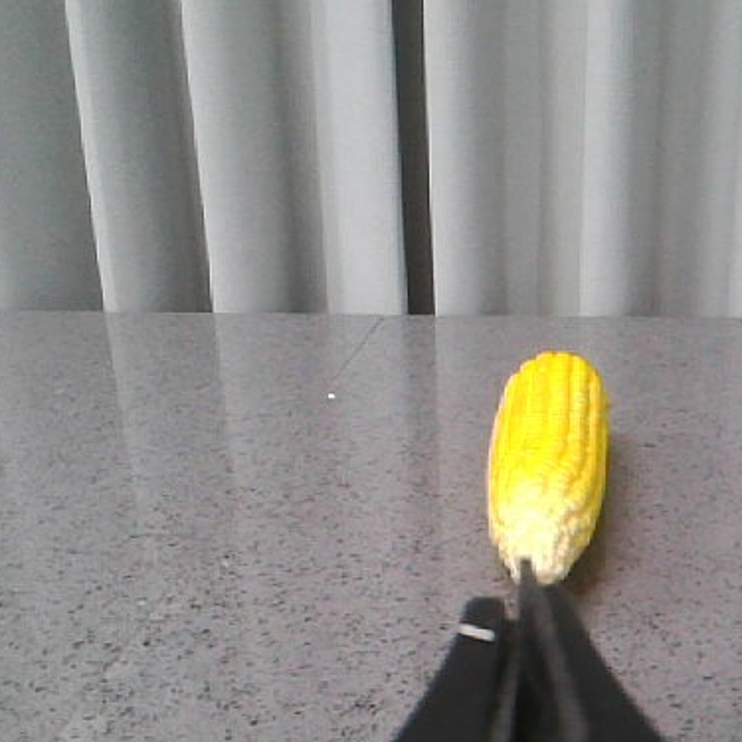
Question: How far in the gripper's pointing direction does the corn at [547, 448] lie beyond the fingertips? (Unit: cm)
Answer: 23.6 centimetres

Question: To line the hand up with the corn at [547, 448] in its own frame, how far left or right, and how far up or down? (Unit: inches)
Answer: right: 0.4 inches; down: 2.9 inches

